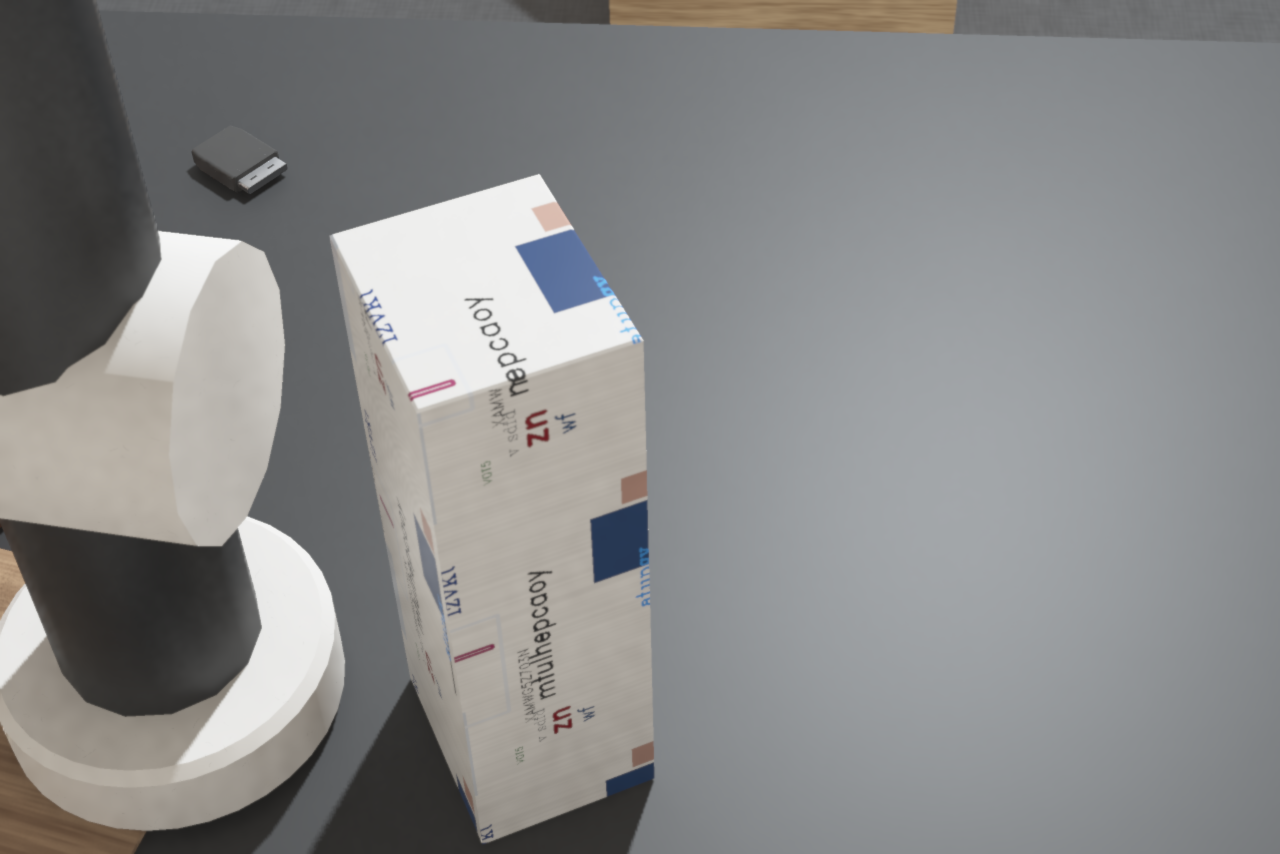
From where this photo was taken, how far away is the box at (509, 494)?
It's about 53.7 centimetres away.
What's the depth to the plug at (238, 160)?
89.4 centimetres, roughly.
am i right that the spot at (657, 840) is further from camera than the spot at (1261, 49)
Write 1 for yes and 0 for no.
0
Identify whichever of the spot at (283, 604) and the spot at (202, 524) lies farther from the camera.
I'd go with the spot at (283, 604).
So how far away from us is the spot at (594, 592) in this picture?
Depth: 58.4 centimetres.
Where along the depth axis is the spot at (6, 596), counting from the camera?
Estimated at 73.2 centimetres.
Depth reading at the spot at (887, 611)?
Maybe 72.2 centimetres.
Determine the distance from the spot at (6, 596) to the spot at (202, 524).
Best guess: 20.6 centimetres.
